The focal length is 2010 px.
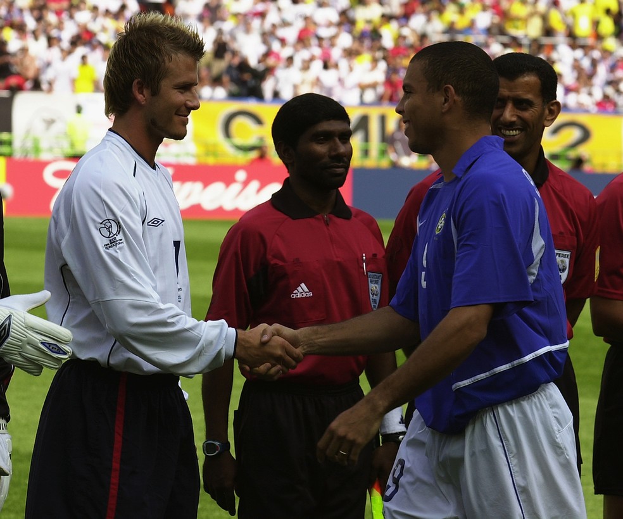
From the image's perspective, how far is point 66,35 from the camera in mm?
54000

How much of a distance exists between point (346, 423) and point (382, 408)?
126 millimetres

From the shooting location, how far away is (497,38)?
62.2 metres

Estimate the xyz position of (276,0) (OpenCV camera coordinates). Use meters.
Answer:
(-1.07, -7.89, 61.37)

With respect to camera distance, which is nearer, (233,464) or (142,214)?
(142,214)

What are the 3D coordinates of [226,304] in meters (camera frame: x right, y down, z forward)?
(-0.35, 0.19, 8.30)

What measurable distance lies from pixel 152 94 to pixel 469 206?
5.04 ft

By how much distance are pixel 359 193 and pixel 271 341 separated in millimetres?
36601

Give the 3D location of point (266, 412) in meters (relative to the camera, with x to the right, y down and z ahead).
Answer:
(-0.19, 0.64, 8.37)

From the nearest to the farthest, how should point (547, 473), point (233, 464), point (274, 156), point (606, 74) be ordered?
point (547, 473) → point (233, 464) → point (274, 156) → point (606, 74)

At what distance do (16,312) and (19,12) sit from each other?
159 ft

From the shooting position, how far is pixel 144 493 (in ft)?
23.1

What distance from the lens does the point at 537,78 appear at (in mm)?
9258

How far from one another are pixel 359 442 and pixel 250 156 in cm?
4133

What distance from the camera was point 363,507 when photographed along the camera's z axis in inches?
333

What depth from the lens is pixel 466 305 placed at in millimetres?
6301

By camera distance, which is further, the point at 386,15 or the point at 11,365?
the point at 386,15

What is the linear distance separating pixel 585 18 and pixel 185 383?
4742 centimetres

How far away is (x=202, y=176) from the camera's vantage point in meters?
43.1

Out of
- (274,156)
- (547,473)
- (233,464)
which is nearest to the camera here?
(547,473)

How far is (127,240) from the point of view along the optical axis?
6805 millimetres

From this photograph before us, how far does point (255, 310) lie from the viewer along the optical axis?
8586 millimetres

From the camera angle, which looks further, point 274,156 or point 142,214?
point 274,156
